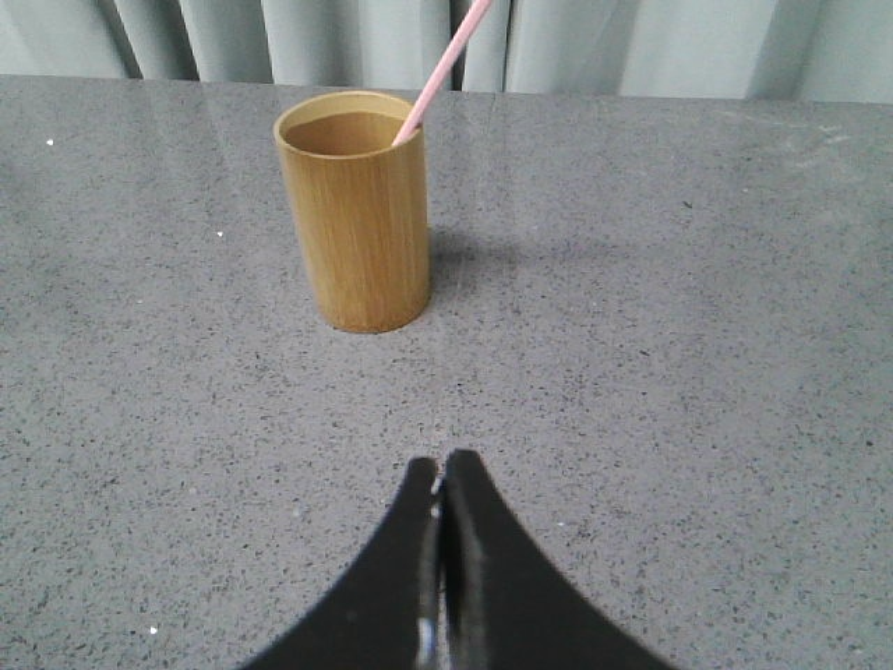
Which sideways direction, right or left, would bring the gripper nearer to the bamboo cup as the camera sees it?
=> Left.
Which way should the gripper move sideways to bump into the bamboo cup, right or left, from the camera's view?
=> Left.
